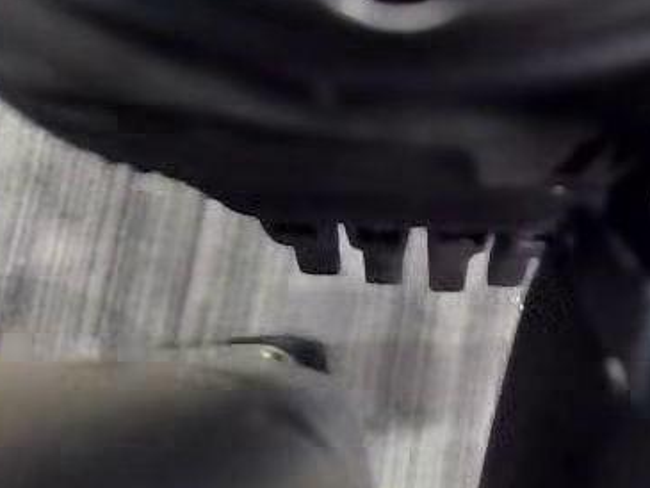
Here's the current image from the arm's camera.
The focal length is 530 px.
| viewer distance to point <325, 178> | 6.3 cm |
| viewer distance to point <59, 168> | 58.0 cm |
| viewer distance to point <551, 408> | 5.4 cm |
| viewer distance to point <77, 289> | 56.3 cm |
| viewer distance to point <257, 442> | 6.5 cm |
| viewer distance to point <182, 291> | 56.7 cm |
